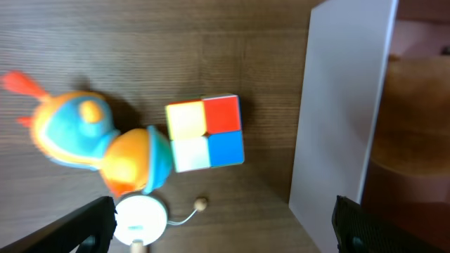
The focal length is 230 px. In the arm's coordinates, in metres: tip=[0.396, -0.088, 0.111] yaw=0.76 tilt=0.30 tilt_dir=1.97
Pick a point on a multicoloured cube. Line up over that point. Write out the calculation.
Multicoloured cube: at (204, 119)
Going straight down, the gripper lands at: (213, 155)
Gap right in the picture ≈ -0.006 m
Gap up in the picture ≈ 0.027 m
Picture right, in the arm's axes = (cos(yaw), sin(yaw)) = (cos(0.76), sin(0.76)) = (0.725, 0.689)
Picture up, in the arm's axes = (-sin(yaw), cos(yaw)) = (-0.689, 0.725)
Move = gap right * picture right + gap up * picture up = -0.006 * (0.725, 0.689) + 0.027 * (-0.689, 0.725) = (-0.023, 0.015) m
New position = tip + move = (0.396, -0.088) + (-0.023, 0.015) = (0.373, -0.073) m
Distance to move = sqrt((-0.023)^2 + 0.015^2) = 0.027 m
Already lined up (within 0.02 m)? 0.027 >= 0.02, so no
